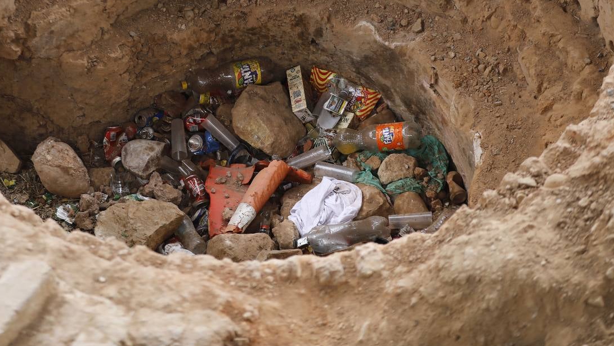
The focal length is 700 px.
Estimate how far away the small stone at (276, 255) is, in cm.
425.0
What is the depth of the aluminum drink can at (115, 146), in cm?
514.8
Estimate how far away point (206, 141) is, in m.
5.211
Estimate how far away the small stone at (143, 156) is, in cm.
496.5
